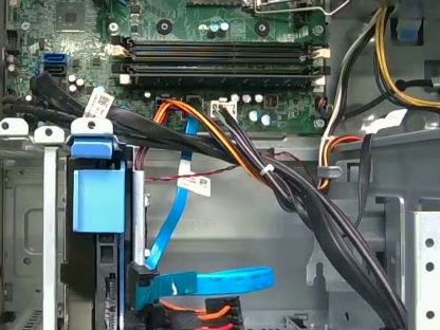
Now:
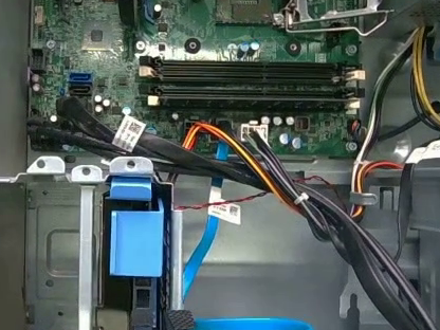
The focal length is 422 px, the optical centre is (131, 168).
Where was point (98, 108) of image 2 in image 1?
[72, 87]
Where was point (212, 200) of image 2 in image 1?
[181, 172]
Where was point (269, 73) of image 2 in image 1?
[238, 52]
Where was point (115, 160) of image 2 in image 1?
[77, 121]
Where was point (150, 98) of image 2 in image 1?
[122, 77]
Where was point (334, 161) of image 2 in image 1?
[304, 138]
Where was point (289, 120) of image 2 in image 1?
[258, 97]
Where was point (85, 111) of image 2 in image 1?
[57, 87]
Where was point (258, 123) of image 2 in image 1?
[227, 100]
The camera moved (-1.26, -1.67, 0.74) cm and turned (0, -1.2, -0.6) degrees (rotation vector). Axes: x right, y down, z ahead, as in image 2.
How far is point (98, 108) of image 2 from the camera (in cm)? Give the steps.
Match in image 1: (72, 87)
Lens distortion: small
Without the rotation = (72, 87) rotated by (0, 1.2, 0.6) degrees = (82, 87)
Parallax in y = 87 - 108 = -21 px
Pixels from centre = 87 - 168 = -81 px
Depth = (focal length · move down - pixels from centre · move ahead) / parallax = (422 · (-1.67) - (-81) · 0.74) / (-21) = (-704.74 - (-59.94)) / (-21) = -644.8 / (-21) = 30.7 cm
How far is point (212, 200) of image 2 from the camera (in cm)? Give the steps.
Match in image 1: (181, 172)
Lens distortion: small
Without the rotation = (181, 172) rotated by (0, 1.2, 0.6) degrees = (190, 173)
Parallax in y = 173 - 200 = -27 px
Pixels from centre = 173 - 168 = 5 px
Depth = (focal length · move down - pixels from centre · move ahead) / parallax = (422 · (-1.67) - 5 · 0.74) / (-27) = (-704.74 - 3.7) / (-27) = -708.44 / (-27) = 26.2 cm
